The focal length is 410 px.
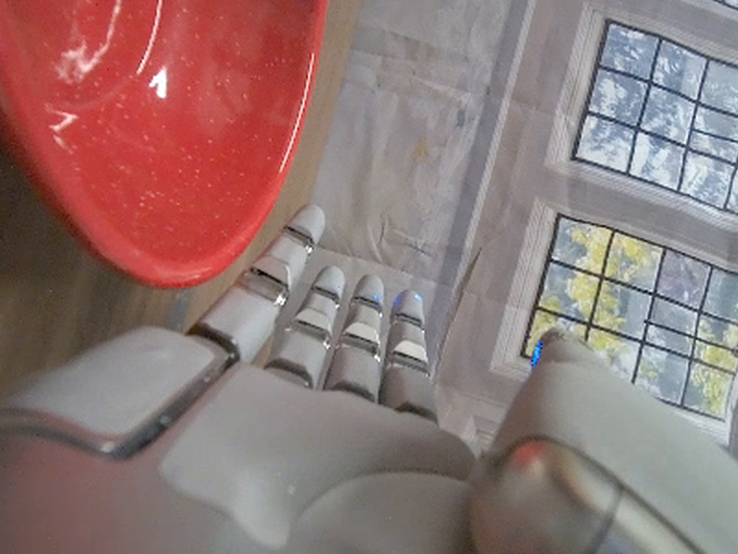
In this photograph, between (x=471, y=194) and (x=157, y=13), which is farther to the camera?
(x=471, y=194)

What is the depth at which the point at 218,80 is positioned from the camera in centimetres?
17.7

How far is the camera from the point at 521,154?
50.4cm

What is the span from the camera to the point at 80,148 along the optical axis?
0.133m

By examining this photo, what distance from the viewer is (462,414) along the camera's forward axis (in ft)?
1.574

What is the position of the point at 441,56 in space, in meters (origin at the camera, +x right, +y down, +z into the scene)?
(0.093, -0.256, 0.525)

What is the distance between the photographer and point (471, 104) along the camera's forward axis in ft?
1.691

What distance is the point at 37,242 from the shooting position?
0.441 ft

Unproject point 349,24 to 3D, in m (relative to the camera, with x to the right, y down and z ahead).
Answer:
(-0.021, -0.271, 0.492)

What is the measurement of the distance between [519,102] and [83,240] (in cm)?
52.7

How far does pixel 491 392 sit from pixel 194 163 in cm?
41.9

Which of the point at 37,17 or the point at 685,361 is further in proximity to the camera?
the point at 685,361

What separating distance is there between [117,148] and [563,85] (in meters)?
0.522

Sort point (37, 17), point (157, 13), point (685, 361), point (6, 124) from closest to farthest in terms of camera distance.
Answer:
point (6, 124), point (37, 17), point (157, 13), point (685, 361)

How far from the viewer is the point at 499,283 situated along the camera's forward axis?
0.490 m

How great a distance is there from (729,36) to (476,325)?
469mm

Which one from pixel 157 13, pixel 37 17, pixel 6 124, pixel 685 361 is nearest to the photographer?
pixel 6 124

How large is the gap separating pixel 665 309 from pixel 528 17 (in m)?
0.374

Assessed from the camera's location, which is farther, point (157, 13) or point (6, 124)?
point (157, 13)

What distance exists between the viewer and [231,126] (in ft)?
0.582

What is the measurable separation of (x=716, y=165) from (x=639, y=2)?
211mm

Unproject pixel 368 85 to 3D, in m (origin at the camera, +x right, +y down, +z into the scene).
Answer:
(0.000, -0.222, 0.528)

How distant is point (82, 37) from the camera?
13.4 cm
